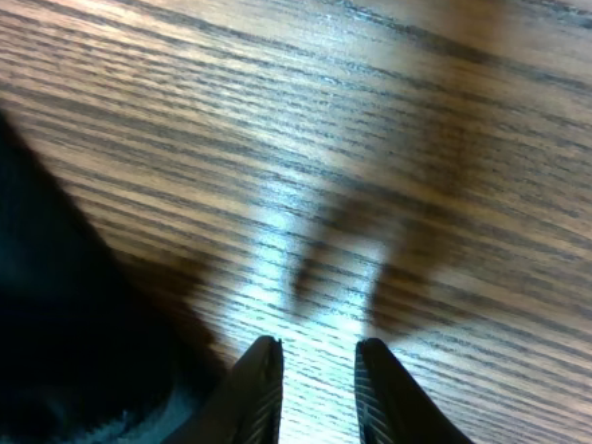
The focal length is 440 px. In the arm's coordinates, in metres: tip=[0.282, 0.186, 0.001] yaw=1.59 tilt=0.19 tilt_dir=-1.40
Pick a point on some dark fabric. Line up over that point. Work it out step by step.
Dark fabric: pixel (39, 357)
Spot straight below the gripper: (324, 328)
Offset right in the image: about -0.071 m
Offset up in the image: about -0.012 m
Image right, in the arm's axes = (cos(yaw), sin(yaw)) = (cos(1.59), sin(1.59)) = (-0.019, 1.000)
Image up, in the arm's axes = (-sin(yaw), cos(yaw)) = (-1.000, -0.019)
Move = offset right * image right + offset up * image up = -0.071 * (-0.019, 1.000) + (-0.012) * (-1.000, -0.019) = (0.013, -0.071) m
Target = tip + move = (0.282, 0.186) + (0.013, -0.071) = (0.295, 0.115) m
Distance to move = sqrt(0.013^2 + (-0.071)^2) = 0.072 m
Lined up before moving (within 0.02 m)? 0.072 >= 0.02, so no
